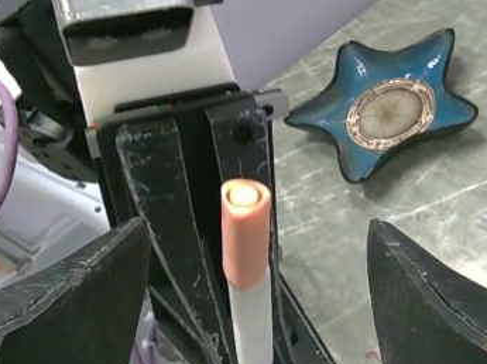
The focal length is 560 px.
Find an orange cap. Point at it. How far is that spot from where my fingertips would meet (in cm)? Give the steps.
Where the fingertips would meet: pixel (254, 234), depth ≈ 14.9 cm
Orange cap: pixel (243, 199), depth ≈ 13.4 cm
Ahead = object depth - fingertip depth = 13.4 - 14.9 = -1.5 cm
Right of the fingertips ≈ -0.2 cm
Down from the fingertips ≈ -1.0 cm
Distance = √(ahead² + right² + down²) = √((-1.5)² + (-0.2)² + (-1.0)²) = 1.8 cm
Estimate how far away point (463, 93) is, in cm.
61.3
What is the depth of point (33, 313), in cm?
8.4
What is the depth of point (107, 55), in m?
0.197
